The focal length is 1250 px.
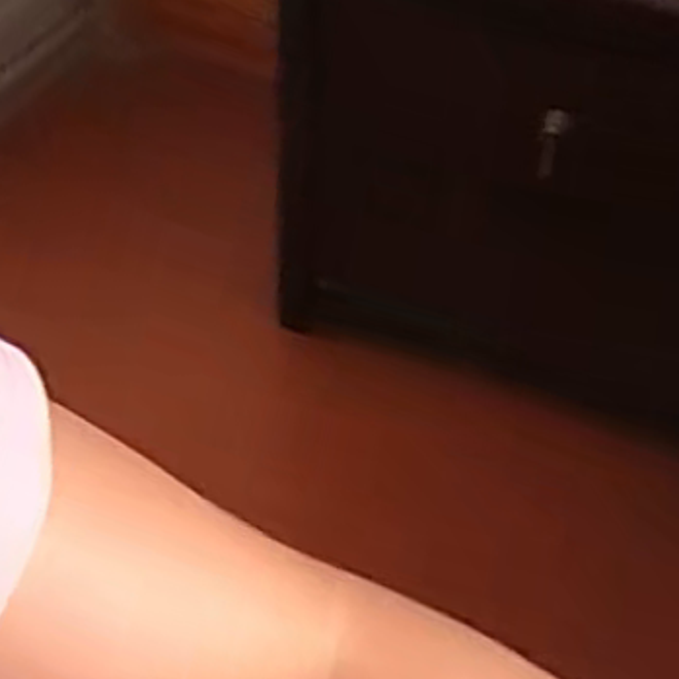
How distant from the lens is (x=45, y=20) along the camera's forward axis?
1490 mm

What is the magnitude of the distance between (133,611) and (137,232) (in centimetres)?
113.5

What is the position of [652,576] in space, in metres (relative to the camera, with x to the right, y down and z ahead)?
(0.312, 0.234, 1.266)

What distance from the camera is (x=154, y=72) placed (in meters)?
1.503

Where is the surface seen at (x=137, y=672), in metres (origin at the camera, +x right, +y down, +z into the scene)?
(-0.055, 0.090, 0.360)

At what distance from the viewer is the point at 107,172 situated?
1.475 metres

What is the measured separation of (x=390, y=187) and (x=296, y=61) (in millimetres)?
147

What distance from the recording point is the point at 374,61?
1.055 metres

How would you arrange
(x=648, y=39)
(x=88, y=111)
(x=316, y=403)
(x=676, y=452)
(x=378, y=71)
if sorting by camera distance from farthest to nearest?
(x=88, y=111) → (x=316, y=403) → (x=676, y=452) → (x=378, y=71) → (x=648, y=39)

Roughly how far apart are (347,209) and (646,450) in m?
0.374

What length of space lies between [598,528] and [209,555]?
37.55 inches

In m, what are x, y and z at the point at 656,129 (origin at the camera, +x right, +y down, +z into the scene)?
(0.258, -0.170, 0.993)

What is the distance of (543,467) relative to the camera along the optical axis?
1.276m

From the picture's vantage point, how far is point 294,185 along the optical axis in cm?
121.4

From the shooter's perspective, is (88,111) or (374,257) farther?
(88,111)

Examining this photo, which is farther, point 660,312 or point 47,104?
point 47,104

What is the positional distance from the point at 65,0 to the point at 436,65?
2.173 ft

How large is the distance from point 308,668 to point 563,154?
0.745m

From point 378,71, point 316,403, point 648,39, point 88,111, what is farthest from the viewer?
point 88,111

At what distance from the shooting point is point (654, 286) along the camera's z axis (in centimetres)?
112.0

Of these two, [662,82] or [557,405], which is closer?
[662,82]

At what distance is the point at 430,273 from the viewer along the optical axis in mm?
1215

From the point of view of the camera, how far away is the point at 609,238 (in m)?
1.099
